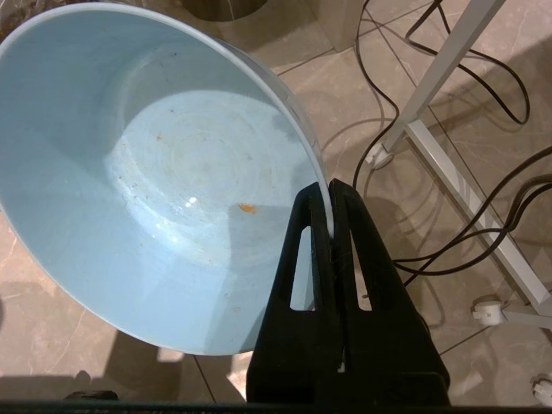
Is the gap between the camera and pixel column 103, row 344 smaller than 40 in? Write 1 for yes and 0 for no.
1
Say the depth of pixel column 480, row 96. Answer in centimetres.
It's roughly 70.6 cm from the lens.
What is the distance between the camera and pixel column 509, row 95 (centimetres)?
I'd estimate 70.2 cm.
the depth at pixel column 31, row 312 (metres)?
Approximately 0.689 m.
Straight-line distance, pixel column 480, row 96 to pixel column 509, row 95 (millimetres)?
~57 mm
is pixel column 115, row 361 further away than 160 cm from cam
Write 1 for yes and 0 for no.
0
